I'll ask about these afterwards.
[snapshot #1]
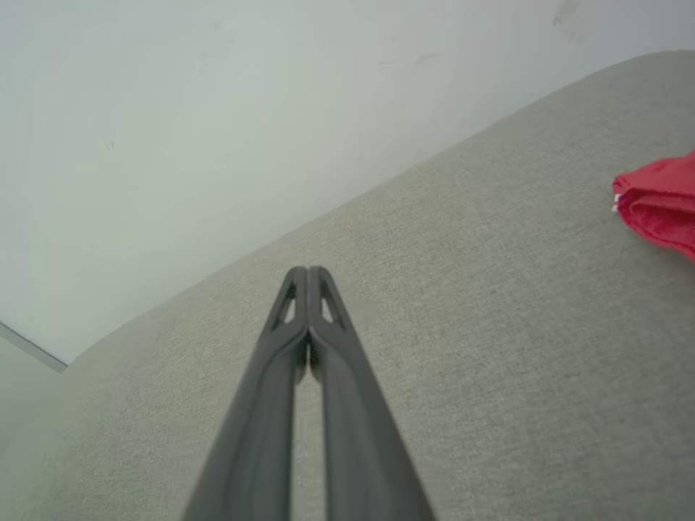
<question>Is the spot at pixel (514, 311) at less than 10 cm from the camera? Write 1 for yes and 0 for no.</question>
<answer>0</answer>
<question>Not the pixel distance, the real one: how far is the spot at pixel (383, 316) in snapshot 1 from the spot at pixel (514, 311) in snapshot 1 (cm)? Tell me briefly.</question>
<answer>About 9.1 cm, straight-line.</answer>
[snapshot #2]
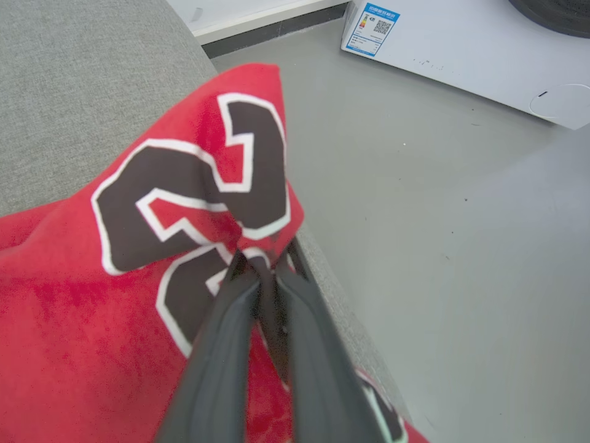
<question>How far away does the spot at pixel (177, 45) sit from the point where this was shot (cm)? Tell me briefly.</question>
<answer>Depth: 22.1 cm.</answer>
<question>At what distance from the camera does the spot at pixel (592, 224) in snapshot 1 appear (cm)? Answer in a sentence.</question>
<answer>I'd estimate 25.8 cm.</answer>
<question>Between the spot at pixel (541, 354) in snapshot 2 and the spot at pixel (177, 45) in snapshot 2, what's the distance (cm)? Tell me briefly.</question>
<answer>About 70.3 cm.</answer>
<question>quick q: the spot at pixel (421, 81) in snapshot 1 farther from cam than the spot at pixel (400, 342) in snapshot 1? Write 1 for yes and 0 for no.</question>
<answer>1</answer>
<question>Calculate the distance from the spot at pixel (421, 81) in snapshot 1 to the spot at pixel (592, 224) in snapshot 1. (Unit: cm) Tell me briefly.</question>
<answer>Approximately 43.1 cm.</answer>
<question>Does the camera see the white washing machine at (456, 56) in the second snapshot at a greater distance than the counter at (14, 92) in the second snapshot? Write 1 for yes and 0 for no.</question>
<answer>1</answer>
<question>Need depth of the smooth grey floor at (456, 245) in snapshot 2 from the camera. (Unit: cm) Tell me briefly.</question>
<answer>Looks like 60.0 cm.</answer>
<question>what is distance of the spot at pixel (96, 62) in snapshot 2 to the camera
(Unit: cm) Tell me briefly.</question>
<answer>Somewhere near 18.7 cm.</answer>
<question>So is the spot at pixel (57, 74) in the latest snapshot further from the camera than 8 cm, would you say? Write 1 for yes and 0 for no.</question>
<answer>1</answer>
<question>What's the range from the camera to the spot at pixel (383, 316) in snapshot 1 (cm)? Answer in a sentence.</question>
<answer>That's 28.5 cm.</answer>
